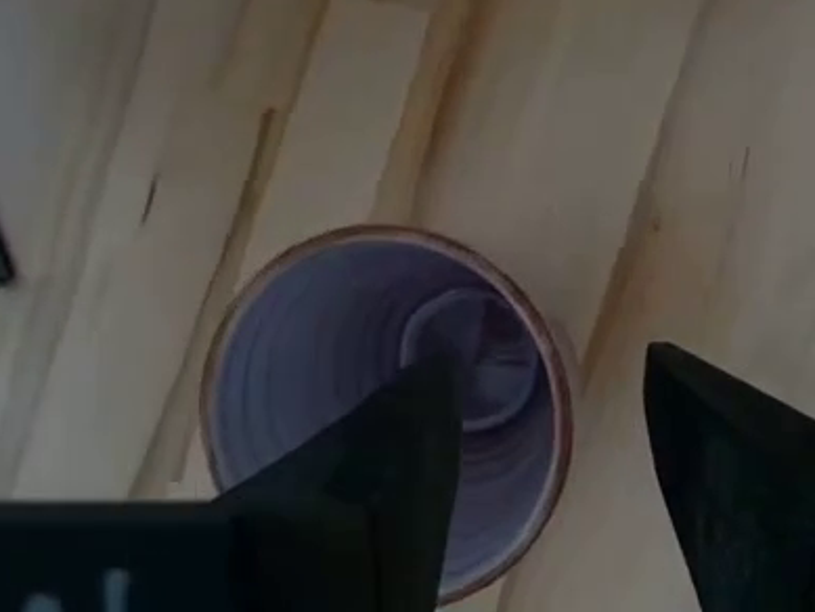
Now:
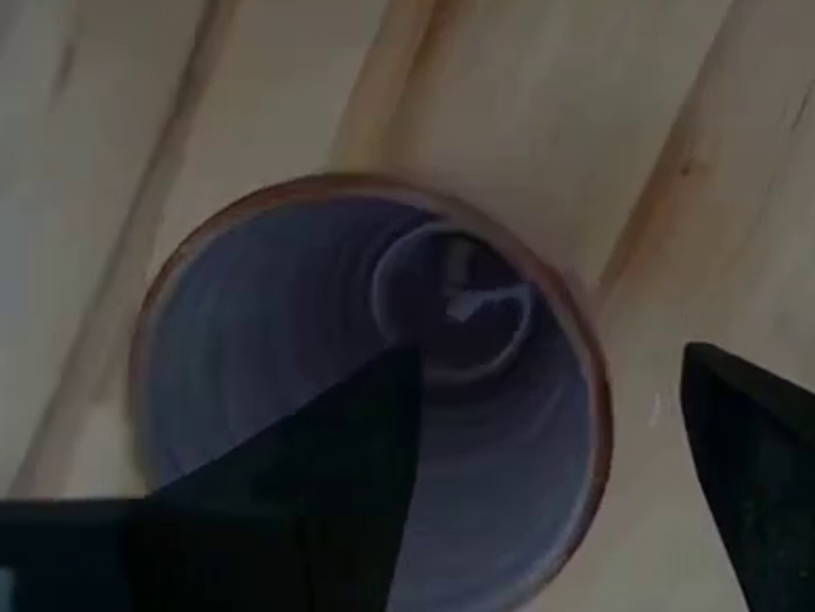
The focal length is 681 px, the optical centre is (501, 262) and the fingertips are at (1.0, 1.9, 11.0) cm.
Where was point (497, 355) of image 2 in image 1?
[505, 408]
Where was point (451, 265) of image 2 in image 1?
[467, 327]
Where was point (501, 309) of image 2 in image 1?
[509, 365]
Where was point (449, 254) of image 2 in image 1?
[466, 319]
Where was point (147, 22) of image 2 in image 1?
[213, 157]
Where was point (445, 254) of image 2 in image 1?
[462, 319]
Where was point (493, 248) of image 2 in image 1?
[497, 305]
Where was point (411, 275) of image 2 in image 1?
[435, 336]
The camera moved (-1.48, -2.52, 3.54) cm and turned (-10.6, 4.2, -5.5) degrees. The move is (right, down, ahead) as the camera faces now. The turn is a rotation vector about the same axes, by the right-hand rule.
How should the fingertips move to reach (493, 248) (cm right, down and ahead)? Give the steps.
In image 1: (497, 305)
Lens distortion: small
With the camera's turn undone = (497, 305) rotated by (10.6, -4.2, 5.5) degrees = (449, 176)
Shift in y = 176 - 248 = -72 px
Pixels from centre = 176 - 262 = -86 px
Depth = (focal length * move down - pixels from centre * move ahead) / shift = (681 * (-2.52) - (-86) * 3.54) / (-72) = (-1716.12 - (-304.44)) / (-72) = -1411.68 / (-72) = 19.6 cm
Right of the camera = (x - centre x) * depth / focal length = (493 - 501) * 19.6 / 681 = -0.2 cm
Down from the camera = (y - centre y) * depth / focal length = (248 - 262) * 19.6 / 681 = -0.4 cm
Offset = (right, down, depth) - fingertips = (-0.2, -0.4, 19.6) - (1.0, 1.9, 11.0) = (-1.2, -2.3, 8.6) cm
Would closing now pinch that exact spot? no
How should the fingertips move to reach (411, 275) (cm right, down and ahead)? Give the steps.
In image 1: (435, 336)
Lens distortion: small
With the camera's turn undone = (435, 336) rotated by (10.6, -4.2, 5.5) degrees = (383, 201)
Shift in y = 201 - 275 = -74 px
Pixels from centre = 201 - 262 = -61 px
Depth = (focal length * move down - pixels from centre * move ahead) / shift = (681 * (-2.52) - (-61) * 3.54) / (-74) = (-1716.12 - (-215.94)) / (-74) = -1500.18 / (-74) = 20.3 cm
Right of the camera = (x - centre x) * depth / focal length = (411 - 501) * 20.3 / 681 = -2.7 cm
Down from the camera = (y - centre y) * depth / focal length = (275 - 262) * 20.3 / 681 = 0.4 cm
Offset = (right, down, depth) - fingertips = (-2.7, 0.4, 20.3) - (1.0, 1.9, 11.0) = (-3.7, -1.5, 9.3) cm
Would closing now pinch that exact spot? no
